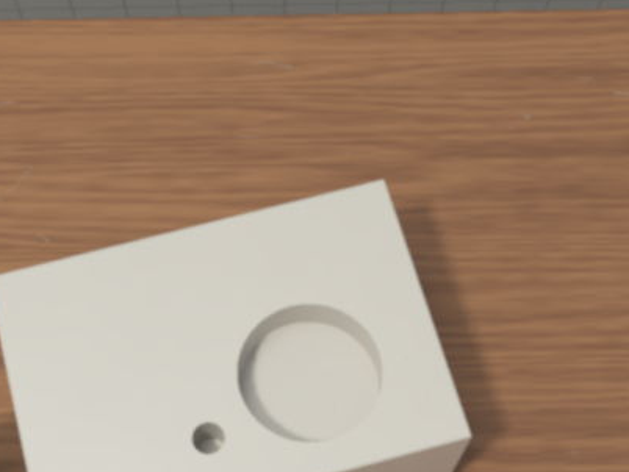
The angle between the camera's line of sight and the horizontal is 66°.
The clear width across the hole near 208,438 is 0.4 inches.
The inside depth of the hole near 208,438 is 0.7 inches.
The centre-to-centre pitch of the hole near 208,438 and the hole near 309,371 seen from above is 1.3 inches.
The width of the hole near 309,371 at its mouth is 1.6 inches.
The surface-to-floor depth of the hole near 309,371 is 0.6 inches.
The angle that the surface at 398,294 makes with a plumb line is 90°.
